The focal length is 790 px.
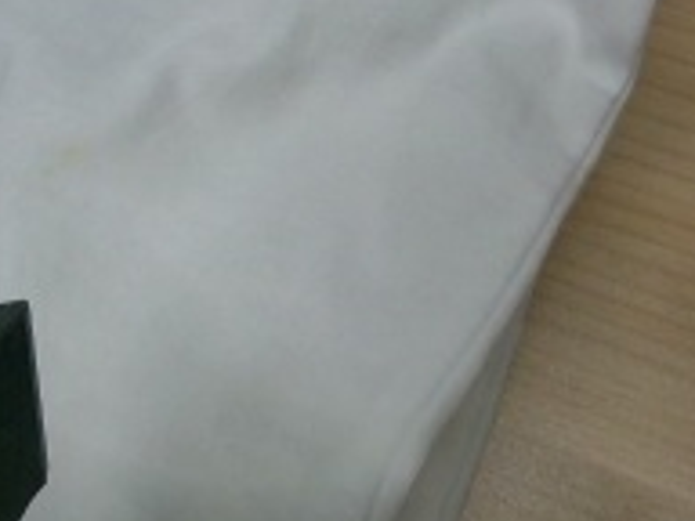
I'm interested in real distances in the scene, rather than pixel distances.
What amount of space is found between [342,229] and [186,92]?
0.044 metres

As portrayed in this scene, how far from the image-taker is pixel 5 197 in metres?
0.148

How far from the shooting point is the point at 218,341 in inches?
5.17

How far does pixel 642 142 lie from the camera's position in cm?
16.3

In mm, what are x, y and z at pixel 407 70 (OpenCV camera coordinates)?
(11, -36, 151)

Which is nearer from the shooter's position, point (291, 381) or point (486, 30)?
point (291, 381)

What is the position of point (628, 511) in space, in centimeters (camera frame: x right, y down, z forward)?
(4.6, 4.1, 12.9)

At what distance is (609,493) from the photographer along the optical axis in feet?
0.428

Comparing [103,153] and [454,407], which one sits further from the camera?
[103,153]

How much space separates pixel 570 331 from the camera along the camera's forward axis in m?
0.145

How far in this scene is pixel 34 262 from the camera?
0.141m

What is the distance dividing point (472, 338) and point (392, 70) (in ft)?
0.177

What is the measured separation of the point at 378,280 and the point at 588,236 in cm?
4.5

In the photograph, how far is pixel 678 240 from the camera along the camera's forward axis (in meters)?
0.151

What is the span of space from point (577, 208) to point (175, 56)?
8.6 cm

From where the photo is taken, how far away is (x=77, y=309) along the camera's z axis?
0.447 feet

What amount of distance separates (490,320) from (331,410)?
3.2cm

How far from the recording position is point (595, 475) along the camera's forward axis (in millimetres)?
132

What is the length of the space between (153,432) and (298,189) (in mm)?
50

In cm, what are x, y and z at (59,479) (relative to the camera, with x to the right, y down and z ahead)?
(-4.7, 3.6, 12.7)
